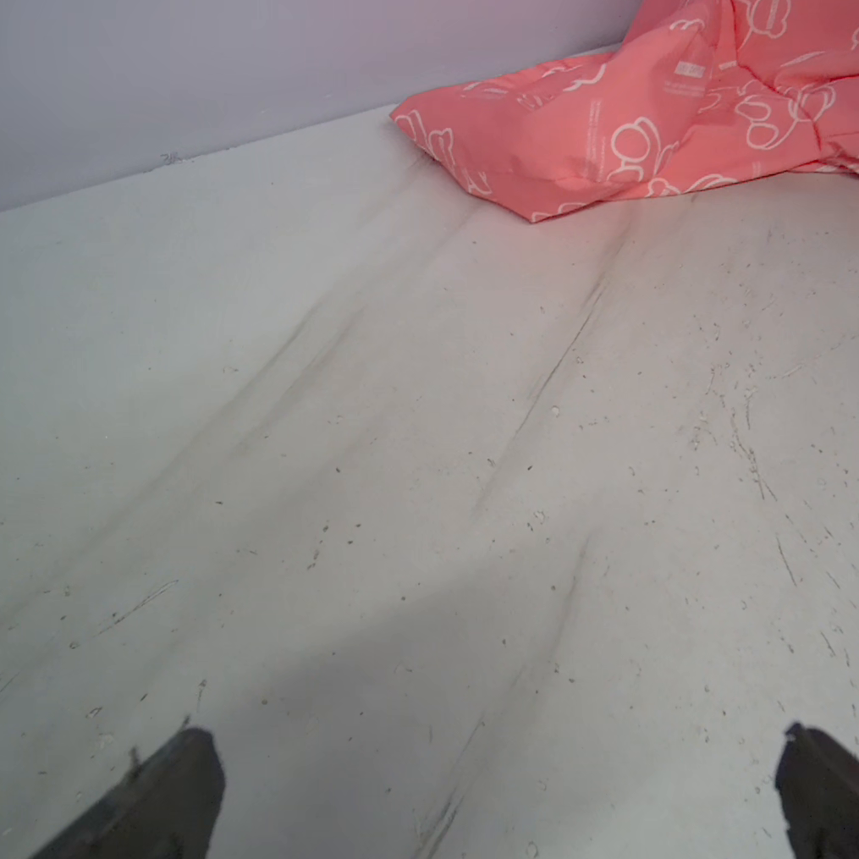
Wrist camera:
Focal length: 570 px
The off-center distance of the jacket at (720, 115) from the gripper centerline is 14.7 cm to the right.
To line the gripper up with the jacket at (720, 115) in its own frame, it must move 9.8 cm up.
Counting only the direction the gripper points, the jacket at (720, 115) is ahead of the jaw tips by 39.5 cm.
